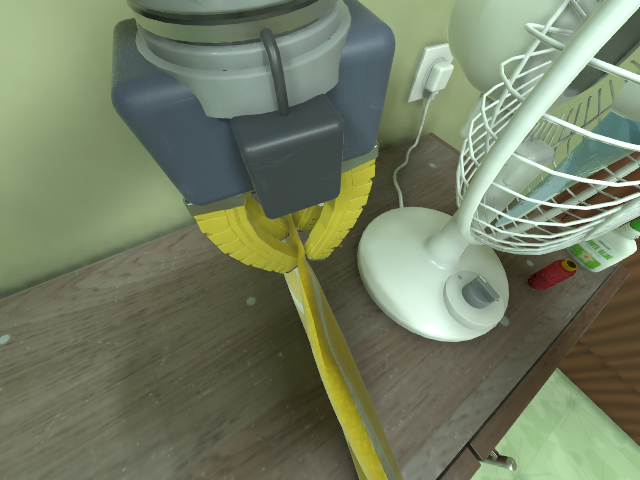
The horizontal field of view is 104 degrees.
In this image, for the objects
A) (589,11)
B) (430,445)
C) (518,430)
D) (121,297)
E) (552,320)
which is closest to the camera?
(589,11)

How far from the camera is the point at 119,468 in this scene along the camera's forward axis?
21.7cm

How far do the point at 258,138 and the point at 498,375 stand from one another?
14.19 inches

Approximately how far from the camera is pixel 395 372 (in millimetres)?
279

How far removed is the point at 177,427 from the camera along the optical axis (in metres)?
0.236

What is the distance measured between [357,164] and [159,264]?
318 mm

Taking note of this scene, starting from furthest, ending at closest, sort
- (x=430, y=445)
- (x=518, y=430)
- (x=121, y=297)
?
(x=518, y=430)
(x=121, y=297)
(x=430, y=445)

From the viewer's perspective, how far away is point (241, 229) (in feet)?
0.448

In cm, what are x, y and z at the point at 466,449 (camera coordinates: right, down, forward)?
(14.5, 20.7, 24.6)

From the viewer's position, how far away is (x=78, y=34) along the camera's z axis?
7.48 inches

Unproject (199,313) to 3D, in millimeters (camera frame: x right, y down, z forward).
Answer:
(-144, 88, 298)

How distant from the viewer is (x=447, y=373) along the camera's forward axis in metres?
0.282

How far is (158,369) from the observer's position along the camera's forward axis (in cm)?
26.2

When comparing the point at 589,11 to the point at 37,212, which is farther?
the point at 37,212

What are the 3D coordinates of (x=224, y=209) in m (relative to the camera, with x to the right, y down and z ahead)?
(-0.044, -0.014, 0.115)

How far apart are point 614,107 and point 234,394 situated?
36.8cm

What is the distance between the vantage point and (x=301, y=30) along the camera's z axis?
0.066 meters

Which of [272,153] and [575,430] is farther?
[575,430]

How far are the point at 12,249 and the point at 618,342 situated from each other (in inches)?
58.71

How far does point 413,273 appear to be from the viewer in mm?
318

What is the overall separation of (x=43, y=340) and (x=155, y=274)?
120 millimetres

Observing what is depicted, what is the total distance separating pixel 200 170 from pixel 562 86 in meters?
0.123

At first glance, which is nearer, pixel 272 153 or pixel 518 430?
pixel 272 153
